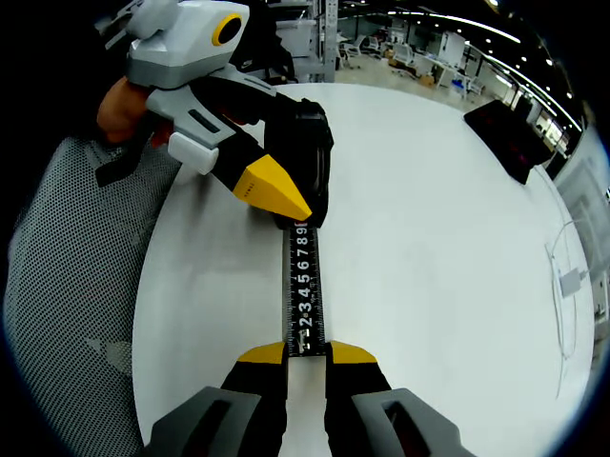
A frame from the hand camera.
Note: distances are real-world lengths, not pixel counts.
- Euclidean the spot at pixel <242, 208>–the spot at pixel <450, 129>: 0.42 m
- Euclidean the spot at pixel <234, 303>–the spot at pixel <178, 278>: 0.06 m
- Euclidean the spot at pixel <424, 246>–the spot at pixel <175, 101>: 0.24 m
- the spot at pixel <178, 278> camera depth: 0.16 m
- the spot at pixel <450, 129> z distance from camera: 0.29 m
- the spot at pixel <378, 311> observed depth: 0.14 m
